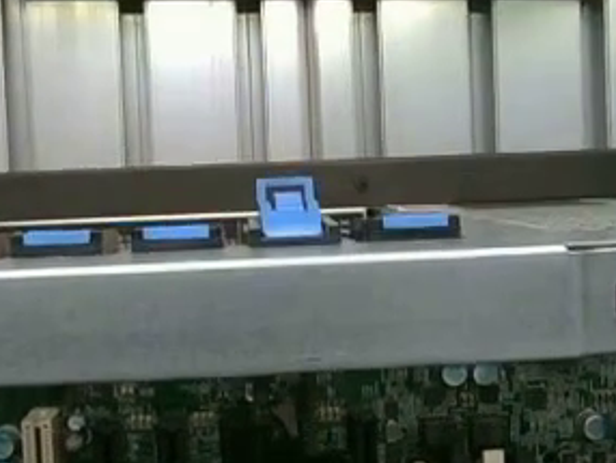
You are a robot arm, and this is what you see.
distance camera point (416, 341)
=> 12.5 cm.
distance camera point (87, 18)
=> 28.5 cm.
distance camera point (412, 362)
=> 12.6 cm.
